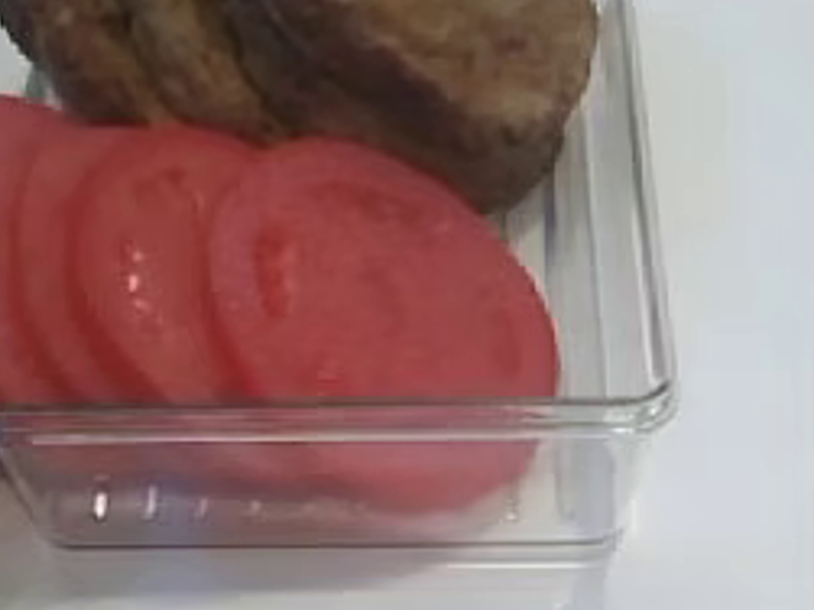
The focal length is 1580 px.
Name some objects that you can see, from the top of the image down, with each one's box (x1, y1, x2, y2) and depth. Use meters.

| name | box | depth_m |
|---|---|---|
| red tomato slice | [13, 127, 143, 406] | 0.303 |
| red tomato slice | [71, 127, 256, 406] | 0.320 |
| red tomato slice | [208, 140, 558, 513] | 0.327 |

